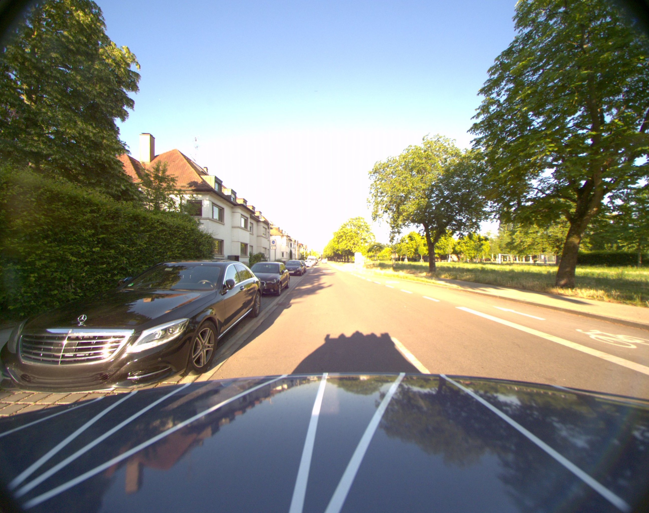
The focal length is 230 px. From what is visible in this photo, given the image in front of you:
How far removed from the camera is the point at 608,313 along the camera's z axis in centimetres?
588

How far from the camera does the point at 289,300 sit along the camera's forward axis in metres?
9.46

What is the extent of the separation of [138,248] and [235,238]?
16.8 metres

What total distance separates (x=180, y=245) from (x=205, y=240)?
7.24ft

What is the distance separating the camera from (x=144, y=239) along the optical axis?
7.38m

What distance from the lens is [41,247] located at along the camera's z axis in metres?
4.73

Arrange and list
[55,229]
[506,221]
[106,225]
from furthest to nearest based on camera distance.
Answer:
[506,221]
[106,225]
[55,229]

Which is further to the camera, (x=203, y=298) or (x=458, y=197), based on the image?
(x=458, y=197)

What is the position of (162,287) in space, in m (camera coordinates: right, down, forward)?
(-3.41, 0.59, 4.75)

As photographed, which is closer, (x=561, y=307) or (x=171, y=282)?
(x=171, y=282)

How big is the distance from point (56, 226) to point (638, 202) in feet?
58.5

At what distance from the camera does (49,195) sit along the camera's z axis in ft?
15.5

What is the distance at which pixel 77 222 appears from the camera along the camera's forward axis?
17.3 feet

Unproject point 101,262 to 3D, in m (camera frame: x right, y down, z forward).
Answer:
(-5.93, 0.08, 6.03)

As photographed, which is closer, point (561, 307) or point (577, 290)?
point (561, 307)

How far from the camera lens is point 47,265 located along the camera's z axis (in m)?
4.84

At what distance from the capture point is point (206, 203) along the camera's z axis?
18.4m

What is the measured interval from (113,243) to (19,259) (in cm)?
207

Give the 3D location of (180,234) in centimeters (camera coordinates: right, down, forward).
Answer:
(-594, -99, 934)

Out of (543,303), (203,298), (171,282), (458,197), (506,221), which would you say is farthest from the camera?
(458,197)

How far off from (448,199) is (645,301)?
1159 cm

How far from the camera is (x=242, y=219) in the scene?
26526mm

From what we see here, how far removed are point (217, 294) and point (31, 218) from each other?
152 inches
